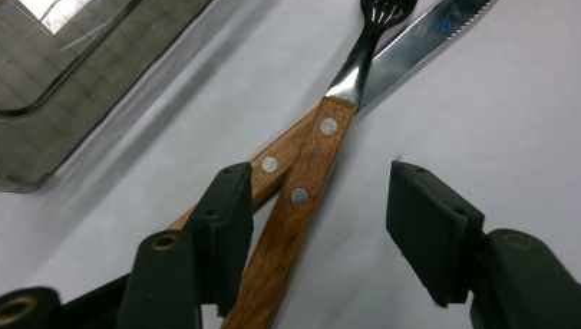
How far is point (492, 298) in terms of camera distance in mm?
60

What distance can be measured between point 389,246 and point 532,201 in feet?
0.193

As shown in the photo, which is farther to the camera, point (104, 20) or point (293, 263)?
point (104, 20)

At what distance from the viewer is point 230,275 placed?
71 millimetres

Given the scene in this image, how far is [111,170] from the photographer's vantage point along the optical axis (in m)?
0.136

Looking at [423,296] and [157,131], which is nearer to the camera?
[423,296]

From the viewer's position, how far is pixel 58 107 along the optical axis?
116mm

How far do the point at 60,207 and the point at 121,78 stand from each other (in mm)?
62

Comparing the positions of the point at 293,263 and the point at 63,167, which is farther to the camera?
the point at 63,167

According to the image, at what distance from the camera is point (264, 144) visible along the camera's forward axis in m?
0.133

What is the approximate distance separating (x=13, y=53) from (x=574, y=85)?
0.822ft

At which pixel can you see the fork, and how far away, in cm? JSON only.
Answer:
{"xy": [312, 180], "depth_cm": 11.3}

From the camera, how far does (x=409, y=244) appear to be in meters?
0.086

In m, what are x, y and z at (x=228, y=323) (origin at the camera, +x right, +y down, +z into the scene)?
(-0.022, 0.057, 0.112)

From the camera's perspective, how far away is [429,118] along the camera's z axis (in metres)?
0.129

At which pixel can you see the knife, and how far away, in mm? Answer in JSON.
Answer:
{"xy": [413, 52], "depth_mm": 131}

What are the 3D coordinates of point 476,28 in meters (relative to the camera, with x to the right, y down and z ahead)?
(0.082, -0.060, 0.134)

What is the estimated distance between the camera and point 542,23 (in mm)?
131

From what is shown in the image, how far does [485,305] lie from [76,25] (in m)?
0.192
